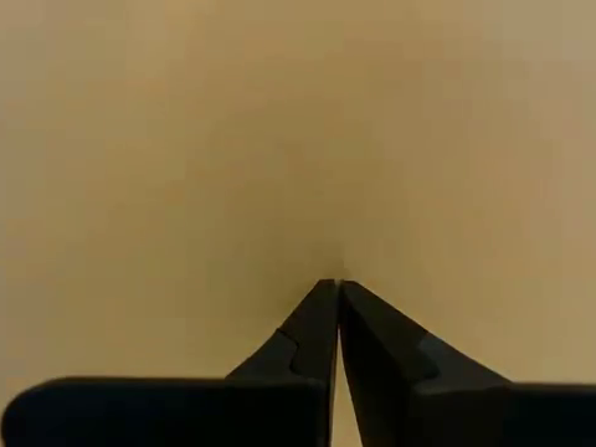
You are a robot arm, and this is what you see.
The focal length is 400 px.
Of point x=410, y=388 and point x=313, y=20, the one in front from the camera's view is point x=410, y=388.
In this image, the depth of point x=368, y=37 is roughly 0.10 meters.
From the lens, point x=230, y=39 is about 0.09 meters away.
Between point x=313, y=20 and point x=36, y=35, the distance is 0.07 meters.
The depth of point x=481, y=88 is 0.10 meters.
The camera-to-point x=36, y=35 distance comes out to 0.09 meters.
